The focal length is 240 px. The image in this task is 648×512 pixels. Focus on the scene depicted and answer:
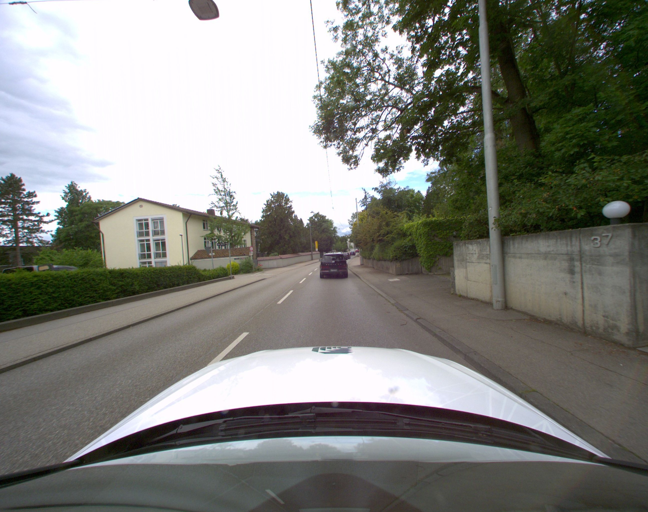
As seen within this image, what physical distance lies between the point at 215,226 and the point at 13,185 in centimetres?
3942

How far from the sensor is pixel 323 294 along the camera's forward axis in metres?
9.36

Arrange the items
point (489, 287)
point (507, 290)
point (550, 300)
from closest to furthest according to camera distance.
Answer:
point (550, 300)
point (507, 290)
point (489, 287)

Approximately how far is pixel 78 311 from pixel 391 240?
48.6 feet

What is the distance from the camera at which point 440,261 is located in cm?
1298

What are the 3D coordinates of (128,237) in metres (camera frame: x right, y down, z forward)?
(-27.11, -2.34, 32.83)

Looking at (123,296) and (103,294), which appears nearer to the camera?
(103,294)

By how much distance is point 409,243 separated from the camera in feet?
47.2

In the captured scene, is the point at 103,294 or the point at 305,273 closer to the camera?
the point at 103,294

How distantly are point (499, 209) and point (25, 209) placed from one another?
6889cm

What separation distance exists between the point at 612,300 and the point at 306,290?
28.4ft

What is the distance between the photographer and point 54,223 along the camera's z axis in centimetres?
4721

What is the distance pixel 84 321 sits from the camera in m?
6.66

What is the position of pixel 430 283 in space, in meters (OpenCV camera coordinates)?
(4.22, 1.20, 10.00)

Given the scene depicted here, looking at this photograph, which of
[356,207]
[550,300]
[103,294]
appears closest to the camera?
[550,300]

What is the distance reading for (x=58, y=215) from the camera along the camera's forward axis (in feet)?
177

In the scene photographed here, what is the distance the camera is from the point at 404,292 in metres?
8.58

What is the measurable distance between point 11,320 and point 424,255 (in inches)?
597

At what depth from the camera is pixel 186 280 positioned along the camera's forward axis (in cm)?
1492

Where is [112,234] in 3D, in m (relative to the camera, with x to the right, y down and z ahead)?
(-29.42, -2.71, 33.05)

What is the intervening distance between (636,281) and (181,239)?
37232mm

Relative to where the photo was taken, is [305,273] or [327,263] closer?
[327,263]

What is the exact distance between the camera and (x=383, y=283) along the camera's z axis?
1176cm
